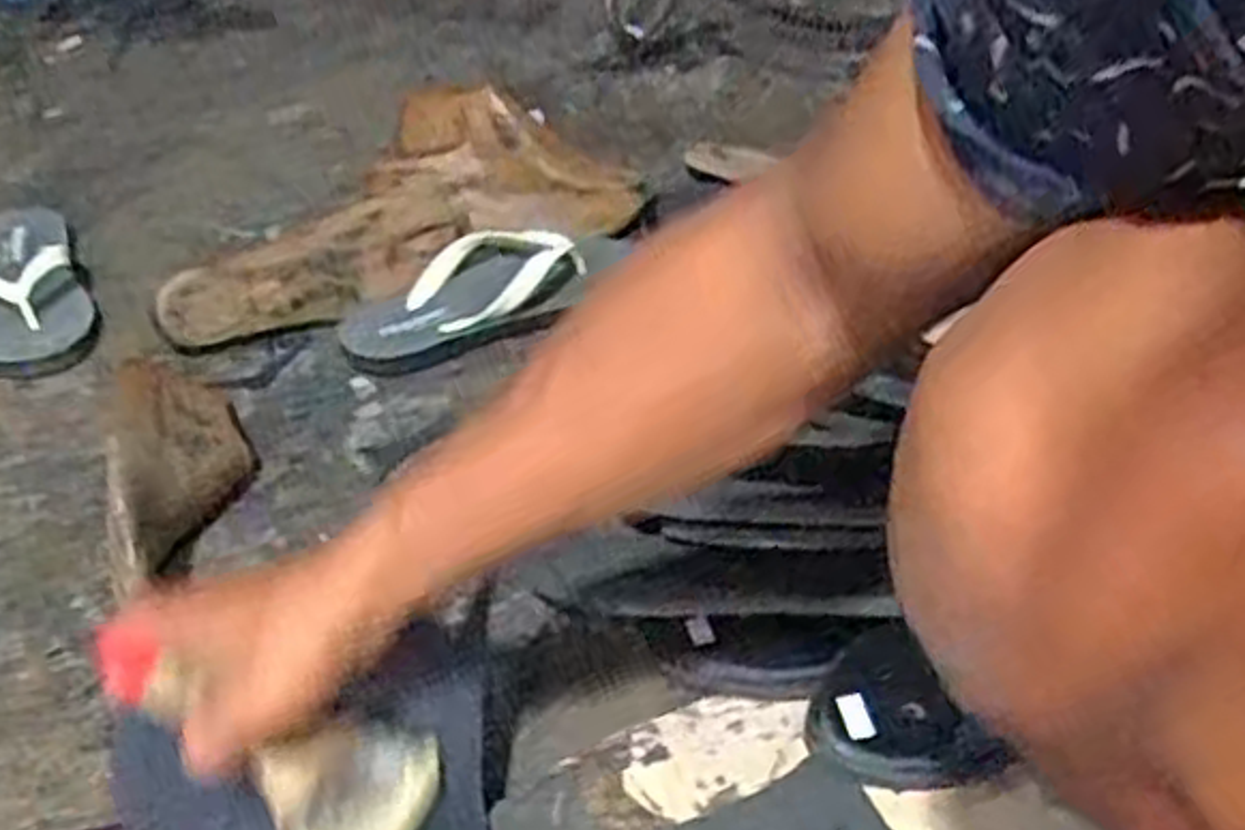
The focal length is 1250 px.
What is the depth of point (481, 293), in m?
0.96
